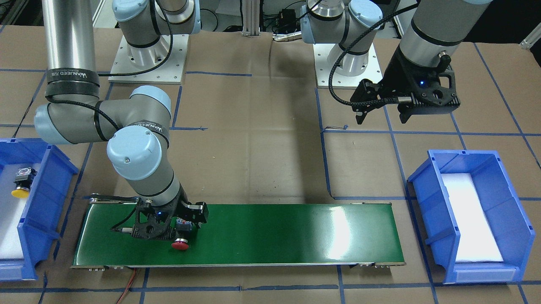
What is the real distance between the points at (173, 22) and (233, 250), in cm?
69.0
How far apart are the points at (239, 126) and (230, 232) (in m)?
0.38
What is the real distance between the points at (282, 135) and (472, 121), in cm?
67.7
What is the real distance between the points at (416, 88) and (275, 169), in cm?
53.8
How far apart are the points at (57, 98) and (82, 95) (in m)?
0.04
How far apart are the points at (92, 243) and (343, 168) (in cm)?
70.7
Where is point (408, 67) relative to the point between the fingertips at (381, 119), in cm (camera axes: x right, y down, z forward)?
-1.6, -5.9, -15.4
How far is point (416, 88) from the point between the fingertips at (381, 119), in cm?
17.3
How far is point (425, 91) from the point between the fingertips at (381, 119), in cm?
17.6
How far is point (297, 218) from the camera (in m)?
0.76
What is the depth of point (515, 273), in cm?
72.6
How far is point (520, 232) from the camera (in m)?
0.73
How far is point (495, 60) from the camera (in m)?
1.21
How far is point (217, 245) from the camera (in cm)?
72.0
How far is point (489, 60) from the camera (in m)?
1.21
